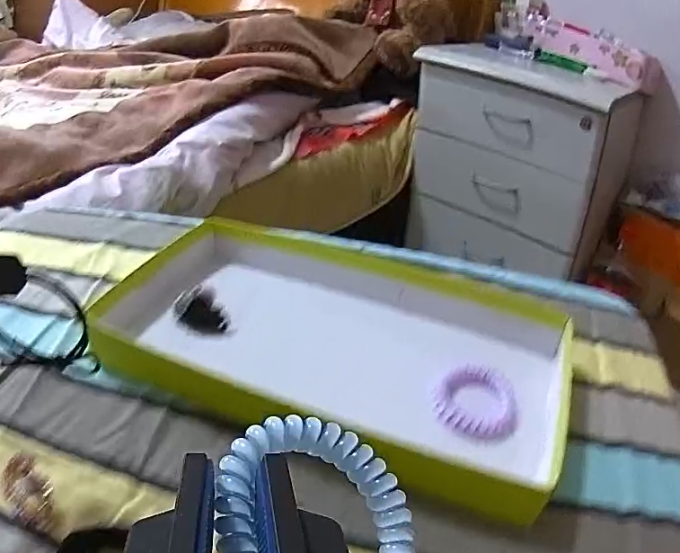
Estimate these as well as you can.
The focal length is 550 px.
Query: Which one is farther, camera-wise: the point at (393, 537) or the point at (675, 437)?
Result: the point at (675, 437)
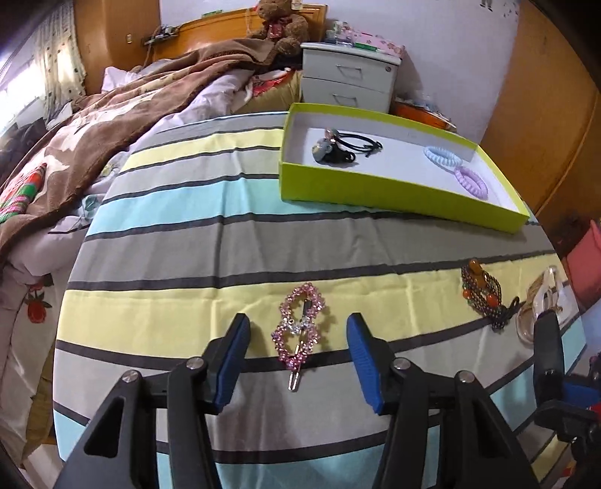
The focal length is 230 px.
Query: Which one is farther, camera-wise: the point at (437, 362) or the point at (327, 99)?
Result: the point at (327, 99)
